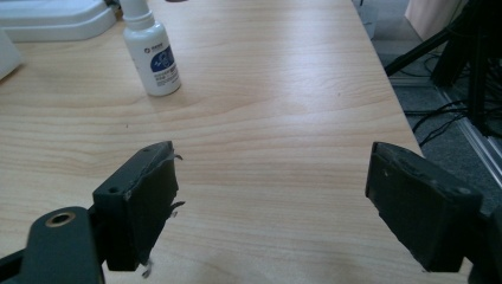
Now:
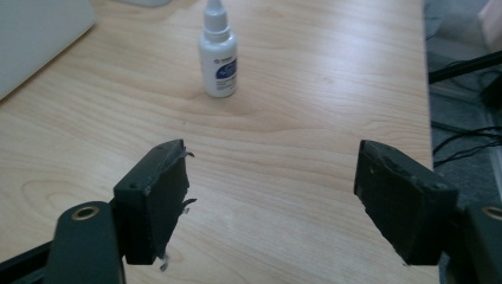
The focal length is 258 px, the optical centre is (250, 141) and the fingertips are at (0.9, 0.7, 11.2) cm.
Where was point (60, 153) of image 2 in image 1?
out of view
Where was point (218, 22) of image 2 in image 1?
[138, 7]
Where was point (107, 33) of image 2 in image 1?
[36, 69]
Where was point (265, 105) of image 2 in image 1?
[215, 92]
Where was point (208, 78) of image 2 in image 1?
[145, 74]
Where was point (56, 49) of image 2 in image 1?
out of view
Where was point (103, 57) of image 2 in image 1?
[33, 89]
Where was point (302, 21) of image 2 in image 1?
[240, 20]
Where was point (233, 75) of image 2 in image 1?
[171, 66]
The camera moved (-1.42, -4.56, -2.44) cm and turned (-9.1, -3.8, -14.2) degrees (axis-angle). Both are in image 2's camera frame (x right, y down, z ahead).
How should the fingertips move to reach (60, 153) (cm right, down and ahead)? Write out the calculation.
Match in image 1: out of view, so can't triangulate
Depth: about 19.2 cm
Right of the camera = (x - centre x) * depth / focal length = (60 - 250) * 19.2 / 258 = -14.1 cm
Down from the camera = (y - centre y) * depth / focal length = (153 - 141) * 19.2 / 258 = 0.9 cm
From the fingertips = (right, down, depth) - fingertips = (-14.1, 0.9, 19.2) - (0.9, 0.7, 11.2) = (-15.0, 0.2, 8.0) cm
Would the fingertips close on that exact spot? no
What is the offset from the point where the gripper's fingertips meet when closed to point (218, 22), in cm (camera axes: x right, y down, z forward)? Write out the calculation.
Match in image 1: (138, 7)
Lens distortion: small
Without the rotation = (138, 7) rotated by (9.1, 3.8, 14.2) degrees = (191, -70)
Shift in y = -70 - 22 = -92 px
Pixels from centre = -70 - 141 = -211 px
Depth = (focal length * move down - pixels from centre * move ahead) / shift = (258 * (-4.56) - (-211) * (-2.44)) / (-92) = (-1176.48 - 514.84) / (-92) = -1691.32 / (-92) = 18.4 cm
Right of the camera = (x - centre x) * depth / focal length = (218 - 250) * 18.4 / 258 = -2.3 cm
Down from the camera = (y - centre y) * depth / focal length = (22 - 141) * 18.4 / 258 = -8.5 cm
From the fingertips = (right, down, depth) - fingertips = (-2.3, -8.5, 18.4) - (0.9, 0.7, 11.2) = (-3.2, -9.2, 7.2) cm
Would the fingertips close on that exact spot? no
